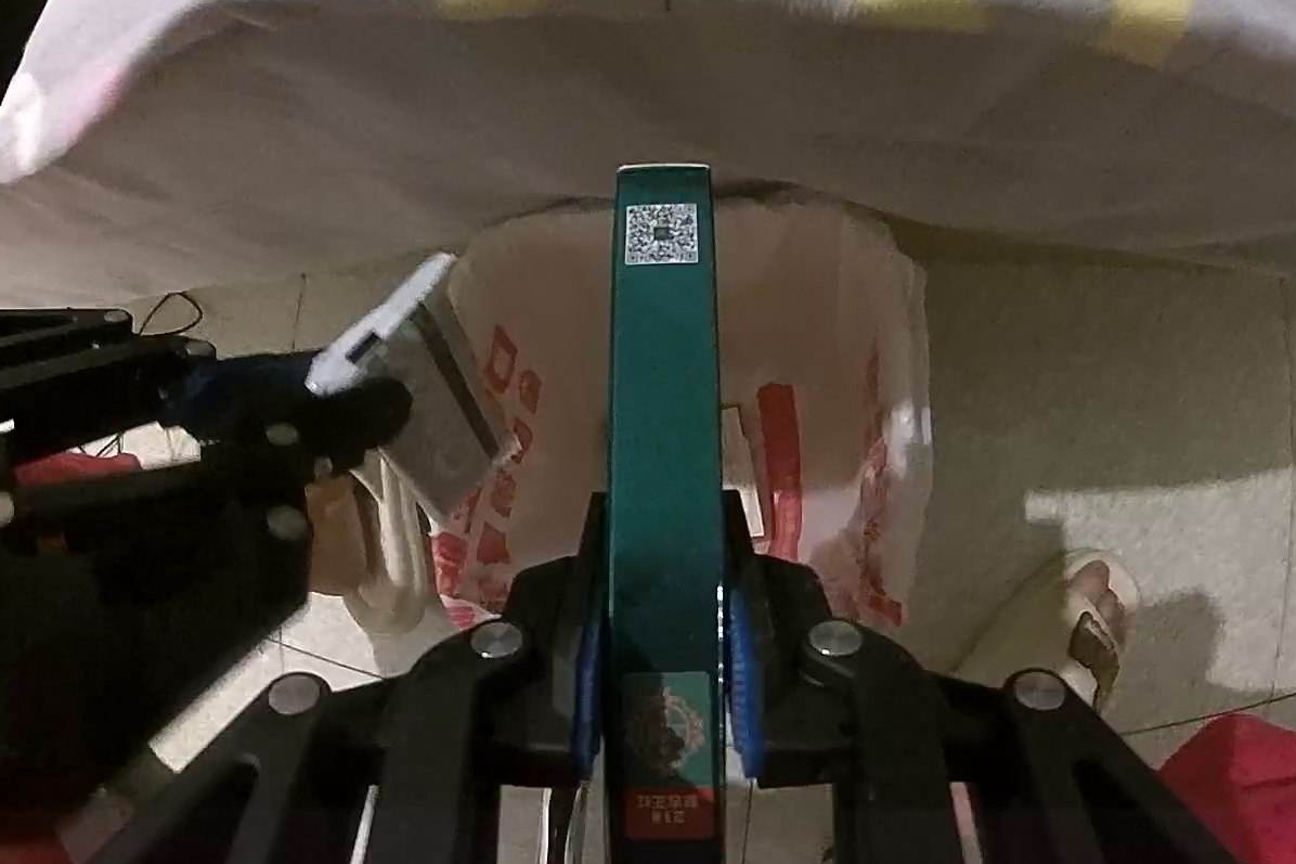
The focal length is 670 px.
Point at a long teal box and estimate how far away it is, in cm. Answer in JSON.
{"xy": [665, 415], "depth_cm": 9.6}
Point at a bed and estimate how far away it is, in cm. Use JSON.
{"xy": [830, 116], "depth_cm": 15.8}
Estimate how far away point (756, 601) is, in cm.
8.5
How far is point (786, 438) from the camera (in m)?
0.476
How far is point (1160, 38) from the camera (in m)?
0.083
